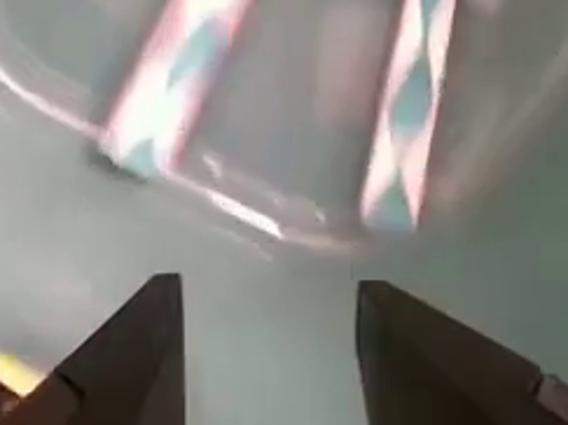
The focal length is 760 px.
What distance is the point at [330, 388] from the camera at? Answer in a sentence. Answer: The point at [330, 388] appears at a camera distance of 247 mm.
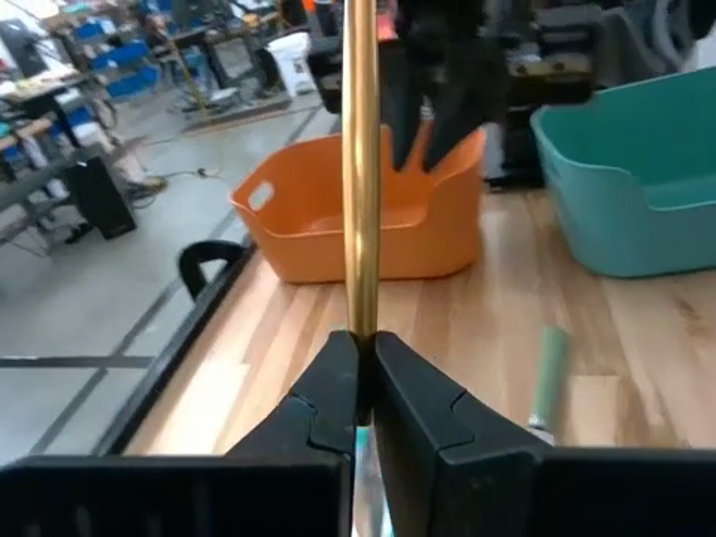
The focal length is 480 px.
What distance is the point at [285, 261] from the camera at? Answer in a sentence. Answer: The point at [285, 261] appears at a camera distance of 554 mm.
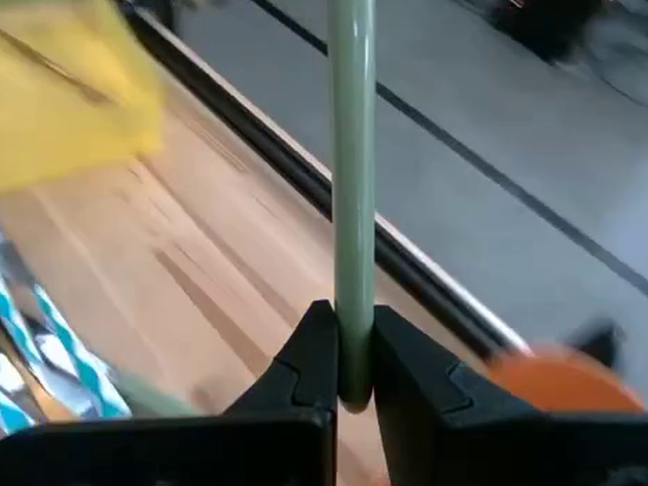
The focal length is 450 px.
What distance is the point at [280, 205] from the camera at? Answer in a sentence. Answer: The point at [280, 205] appears at a camera distance of 406 mm.
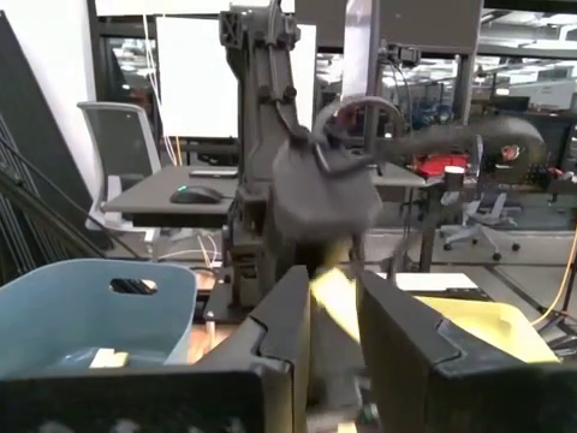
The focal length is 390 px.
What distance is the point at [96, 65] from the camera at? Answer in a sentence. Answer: The point at [96, 65] appears at a camera distance of 3289 mm.
